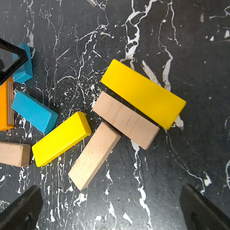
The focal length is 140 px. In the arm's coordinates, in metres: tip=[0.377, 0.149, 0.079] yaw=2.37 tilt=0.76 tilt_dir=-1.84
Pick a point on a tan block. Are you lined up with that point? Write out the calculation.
Tan block: at (125, 120)
Spot straight below the gripper: (138, 171)
Offset right in the picture ~ -0.008 m
Offset up in the picture ~ 0.050 m
Picture right, in the arm's axes = (cos(yaw), sin(yaw)) = (cos(2.37), sin(2.37)) = (-0.717, 0.697)
Picture up, in the arm's axes = (-sin(yaw), cos(yaw)) = (-0.697, -0.717)
Move = offset right * picture right + offset up * picture up = -0.008 * (-0.717, 0.697) + 0.050 * (-0.697, -0.717) = (-0.029, -0.041) m
Target = tip + move = (0.377, 0.149) + (-0.029, -0.041) = (0.348, 0.108) m
Length of the move = sqrt((-0.029)**2 + (-0.041)**2) = 0.050 m
Lined up (within 0.02 m)? 0.050 >= 0.02, so no
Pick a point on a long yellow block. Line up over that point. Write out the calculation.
Long yellow block: at (143, 94)
Spot straight below the gripper: (138, 171)
Offset right in the picture ~ 0.012 m
Offset up in the picture ~ 0.074 m
Picture right, in the arm's axes = (cos(yaw), sin(yaw)) = (cos(2.37), sin(2.37)) = (-0.717, 0.697)
Picture up, in the arm's axes = (-sin(yaw), cos(yaw)) = (-0.697, -0.717)
Move = offset right * picture right + offset up * picture up = 0.012 * (-0.717, 0.697) + 0.074 * (-0.697, -0.717) = (-0.060, -0.045) m
Target = tip + move = (0.377, 0.149) + (-0.060, -0.045) = (0.317, 0.104) m
Length of the move = sqrt((-0.060)**2 + (-0.045)**2) = 0.075 m
Lined up before moving (within 0.02 m)? 0.075 >= 0.02, so no
